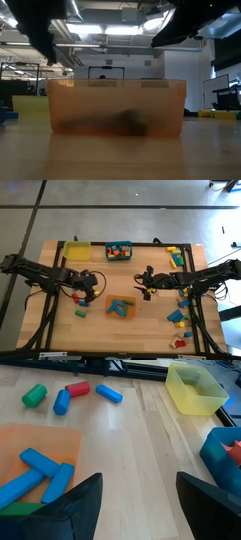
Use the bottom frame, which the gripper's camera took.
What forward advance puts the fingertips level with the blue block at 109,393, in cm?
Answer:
roughly 38.4 cm
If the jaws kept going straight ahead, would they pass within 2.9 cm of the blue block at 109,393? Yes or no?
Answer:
no
